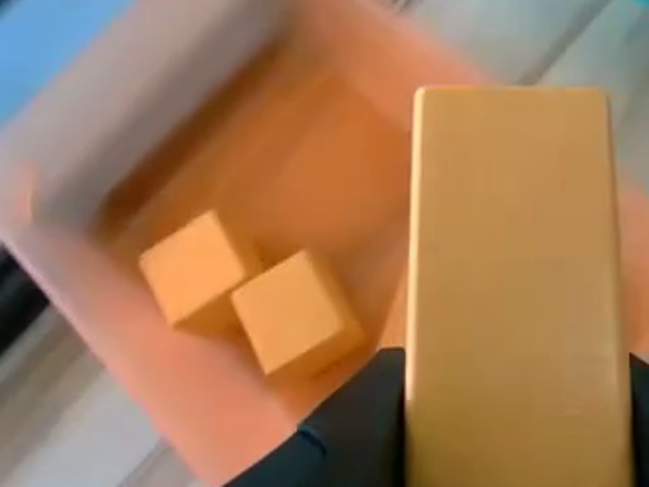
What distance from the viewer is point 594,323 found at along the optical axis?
0.08 m

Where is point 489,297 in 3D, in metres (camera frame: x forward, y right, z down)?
(0.082, 0.022, 0.007)

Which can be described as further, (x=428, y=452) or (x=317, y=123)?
(x=317, y=123)

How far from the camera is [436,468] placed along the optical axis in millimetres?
77

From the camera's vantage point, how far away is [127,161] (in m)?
0.26

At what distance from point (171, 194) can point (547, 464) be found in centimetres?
22.4

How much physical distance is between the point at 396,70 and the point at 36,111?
0.392 ft

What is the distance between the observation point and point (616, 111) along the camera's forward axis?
22.7 cm

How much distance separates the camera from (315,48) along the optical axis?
26.8 cm

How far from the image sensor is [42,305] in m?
0.28

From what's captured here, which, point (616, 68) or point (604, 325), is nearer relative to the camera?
point (604, 325)

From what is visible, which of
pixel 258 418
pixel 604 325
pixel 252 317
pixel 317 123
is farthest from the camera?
pixel 317 123

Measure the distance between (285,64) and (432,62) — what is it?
97mm

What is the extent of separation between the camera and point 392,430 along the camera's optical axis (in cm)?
7.6

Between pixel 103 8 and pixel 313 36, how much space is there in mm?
1160

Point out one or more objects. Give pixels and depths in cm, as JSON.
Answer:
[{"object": "orange bin", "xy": [66, 169], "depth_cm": 24.6}, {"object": "orange brick", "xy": [515, 288], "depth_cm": 8.2}]

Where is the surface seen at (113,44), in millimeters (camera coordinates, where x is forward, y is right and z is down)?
(231, -68, -66)

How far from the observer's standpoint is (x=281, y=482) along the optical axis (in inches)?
2.49
